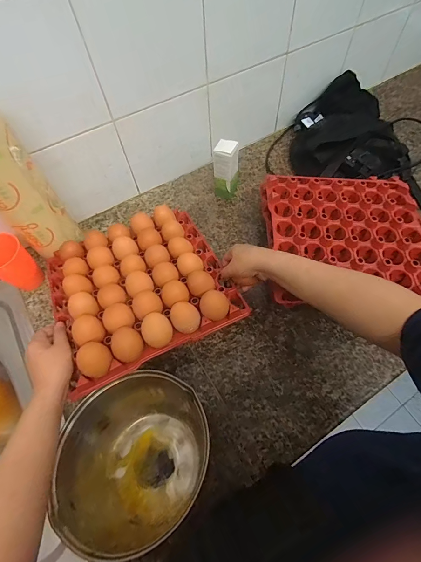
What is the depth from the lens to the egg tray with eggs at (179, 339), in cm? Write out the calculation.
Edge pixels: (68, 396), (250, 307)
Actual size across the line of sight: about 34.4 cm
Apparent size = sqrt((250 - 68)^2 + (396 - 307)^2) = 203 px
Focal length: about 310 px
Depth = focal length * actual size / apparent size = 310 * 34.4 / 203 = 52.5 cm
